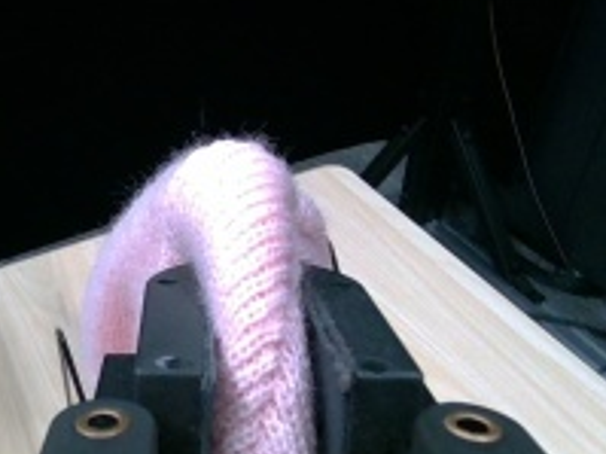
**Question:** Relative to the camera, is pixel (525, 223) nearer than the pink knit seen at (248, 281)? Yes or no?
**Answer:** No.

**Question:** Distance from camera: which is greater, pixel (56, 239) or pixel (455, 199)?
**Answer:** Pixel (455, 199).

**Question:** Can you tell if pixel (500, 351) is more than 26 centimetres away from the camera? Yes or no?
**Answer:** Yes.

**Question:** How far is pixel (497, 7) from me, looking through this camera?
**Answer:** 147 centimetres.

